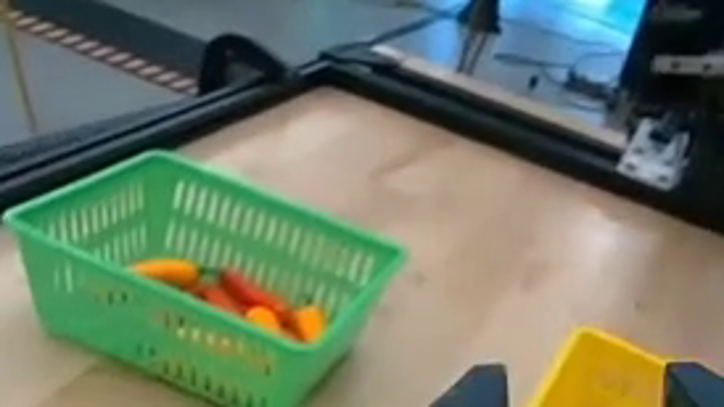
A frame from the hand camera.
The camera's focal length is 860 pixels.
In this photo, of point 466,299 and point 48,336, the more distant one is point 466,299.
The distance between the camera and point 181,56 comes out to 126.2 inches.
Between point 48,336 and point 418,318, the distance is 7.4 inches.
Comparing point 418,318 with point 46,6, the object at greater depth is point 46,6.
